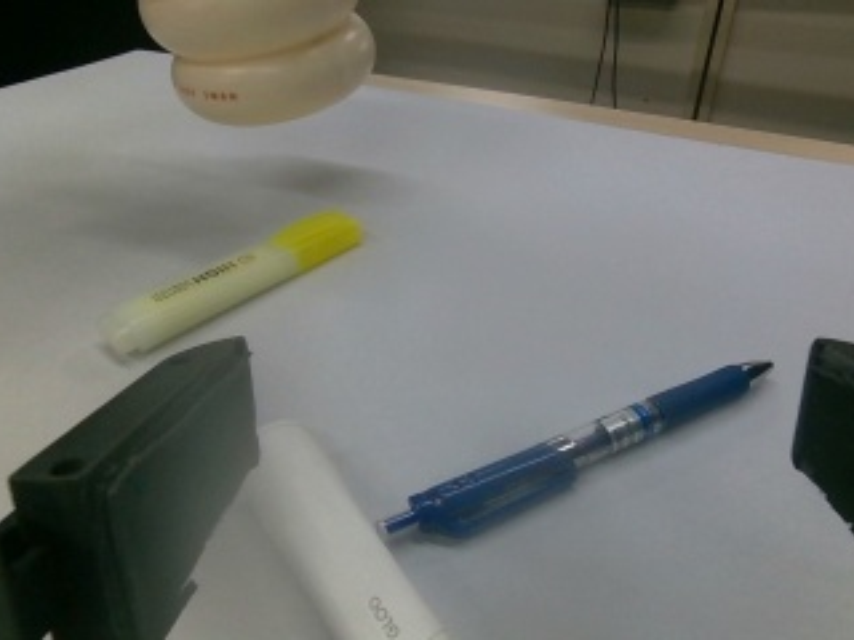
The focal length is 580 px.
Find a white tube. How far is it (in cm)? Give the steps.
Location: (316, 526)
Edges: (298, 572), (371, 523)
Size in the image = √((371 - 298)² + (572 - 523)²) = 88 px
True size ≈ 2.1 cm
Distance from the camera = focal length · true size / size in the image = 580 · 2.1 / 88 = 13.8 cm
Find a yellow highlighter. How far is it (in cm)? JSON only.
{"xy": [153, 318], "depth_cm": 22.6}
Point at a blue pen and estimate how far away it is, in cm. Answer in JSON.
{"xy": [457, 508], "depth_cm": 16.2}
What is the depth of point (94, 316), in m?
0.25
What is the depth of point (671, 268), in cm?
27.2
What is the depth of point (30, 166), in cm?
37.2
